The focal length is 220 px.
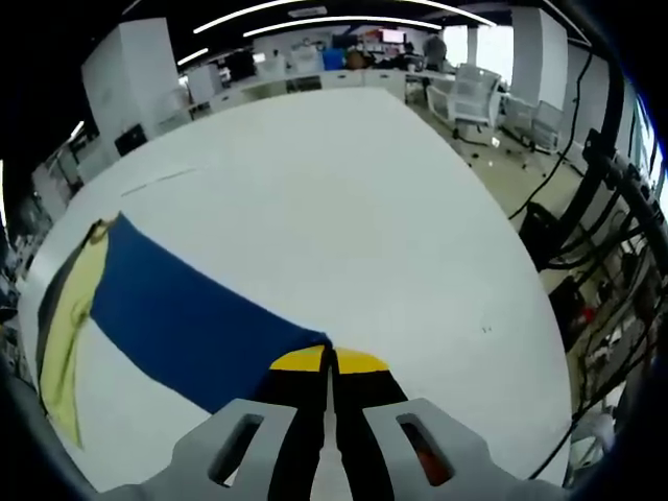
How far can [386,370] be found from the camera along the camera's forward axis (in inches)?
3.23

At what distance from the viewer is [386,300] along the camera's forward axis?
14.6 centimetres

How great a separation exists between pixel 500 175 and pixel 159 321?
2368mm

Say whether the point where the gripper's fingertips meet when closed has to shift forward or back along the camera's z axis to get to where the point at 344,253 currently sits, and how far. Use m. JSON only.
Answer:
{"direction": "forward", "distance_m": 0.048}

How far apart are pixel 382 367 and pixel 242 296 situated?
0.12m

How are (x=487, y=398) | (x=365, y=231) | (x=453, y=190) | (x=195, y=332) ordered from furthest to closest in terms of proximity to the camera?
(x=453, y=190) → (x=365, y=231) → (x=195, y=332) → (x=487, y=398)

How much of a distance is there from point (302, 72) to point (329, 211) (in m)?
2.25

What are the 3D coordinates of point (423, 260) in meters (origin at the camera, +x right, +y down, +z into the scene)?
(0.073, 0.007, 0.163)

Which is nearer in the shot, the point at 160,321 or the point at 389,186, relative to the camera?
the point at 160,321

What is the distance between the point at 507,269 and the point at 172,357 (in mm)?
282

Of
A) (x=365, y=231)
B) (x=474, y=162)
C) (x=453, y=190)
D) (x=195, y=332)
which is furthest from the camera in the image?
(x=474, y=162)

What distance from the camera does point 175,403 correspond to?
10.2 cm

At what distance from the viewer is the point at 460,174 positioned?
0.786 feet

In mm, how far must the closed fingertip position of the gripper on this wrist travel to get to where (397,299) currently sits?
45

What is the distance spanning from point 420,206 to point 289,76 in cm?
223.6

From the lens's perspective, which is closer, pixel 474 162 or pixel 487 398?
pixel 487 398

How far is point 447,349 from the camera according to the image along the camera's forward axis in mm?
117

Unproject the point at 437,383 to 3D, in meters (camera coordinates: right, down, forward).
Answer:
(0.065, 0.079, 0.104)

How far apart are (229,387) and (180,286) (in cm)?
10.7

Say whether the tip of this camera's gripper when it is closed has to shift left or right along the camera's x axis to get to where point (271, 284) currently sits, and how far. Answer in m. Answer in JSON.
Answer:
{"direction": "left", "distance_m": 0.055}

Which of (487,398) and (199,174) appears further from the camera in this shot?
(199,174)

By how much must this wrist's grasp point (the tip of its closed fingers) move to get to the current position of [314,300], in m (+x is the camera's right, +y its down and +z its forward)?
(-0.022, -0.021, 0.024)

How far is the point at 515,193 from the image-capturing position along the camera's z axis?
1.37 m

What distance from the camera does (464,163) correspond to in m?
0.26

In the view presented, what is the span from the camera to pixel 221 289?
162 mm

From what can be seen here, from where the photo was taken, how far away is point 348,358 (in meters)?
0.09

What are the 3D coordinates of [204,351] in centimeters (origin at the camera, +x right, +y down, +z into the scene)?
(-9.0, 7.2, 12.9)
